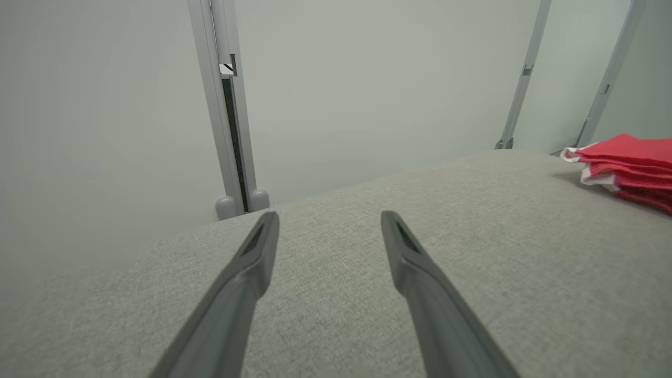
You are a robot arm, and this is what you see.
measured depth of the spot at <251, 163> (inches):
21.4
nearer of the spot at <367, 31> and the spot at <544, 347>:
spot at <544, 347>
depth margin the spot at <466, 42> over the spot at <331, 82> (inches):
6.1
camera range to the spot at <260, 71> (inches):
18.6
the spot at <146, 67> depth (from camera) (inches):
15.2
